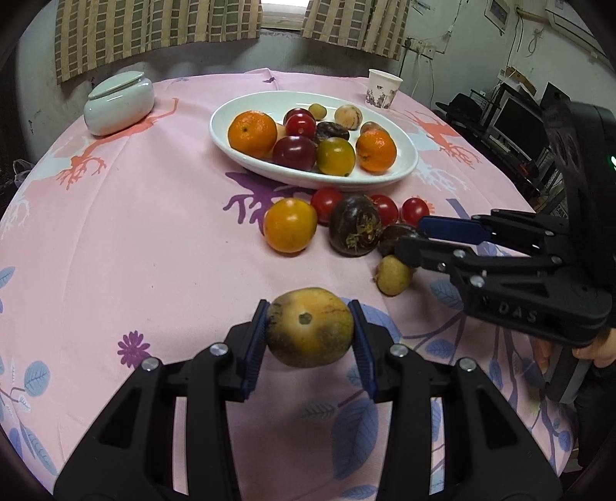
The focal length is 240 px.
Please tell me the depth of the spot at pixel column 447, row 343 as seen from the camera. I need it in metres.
Roughly 0.146 m from the viewpoint.
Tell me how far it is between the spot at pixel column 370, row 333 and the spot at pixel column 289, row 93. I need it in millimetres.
Around 372 mm, point to point.
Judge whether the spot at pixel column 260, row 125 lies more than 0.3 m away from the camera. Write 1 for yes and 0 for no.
0
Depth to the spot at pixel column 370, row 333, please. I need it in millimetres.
Roughly 90 mm.
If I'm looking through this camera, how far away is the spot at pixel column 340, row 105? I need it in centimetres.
Its depth is about 33.9 cm.
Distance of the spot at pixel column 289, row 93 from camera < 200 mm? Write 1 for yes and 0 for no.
0
